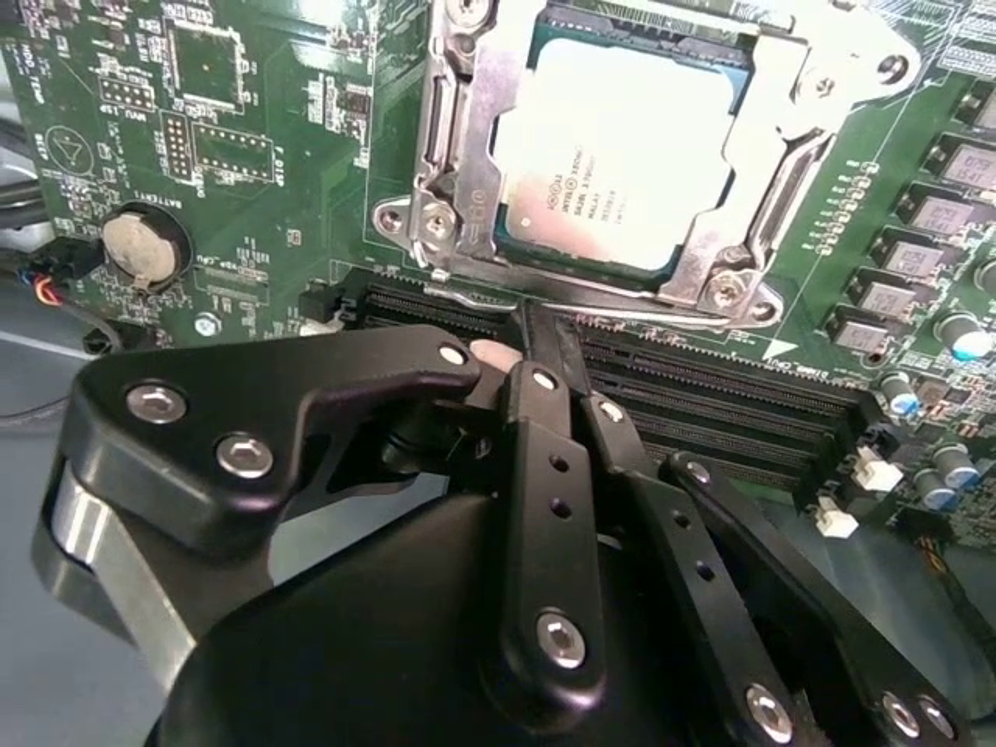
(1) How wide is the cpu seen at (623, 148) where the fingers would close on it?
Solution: 4.9 centimeters
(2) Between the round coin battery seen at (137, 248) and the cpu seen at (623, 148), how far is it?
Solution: 12.8 centimeters
